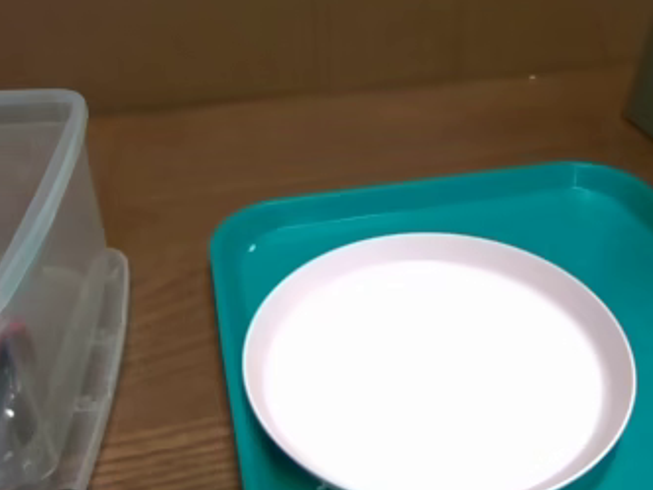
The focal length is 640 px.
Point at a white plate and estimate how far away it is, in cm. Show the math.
Pixel: (439, 367)
Endpoints: (244, 375), (634, 375)
Span in the image = 634 - 244 = 390 px
True span ≈ 18.2 cm
Depth = focal length · true span / span in the image = 640 · 18.2 / 390 = 29.9 cm
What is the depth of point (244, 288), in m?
0.369
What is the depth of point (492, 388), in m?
0.311
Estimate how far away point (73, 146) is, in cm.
28.4
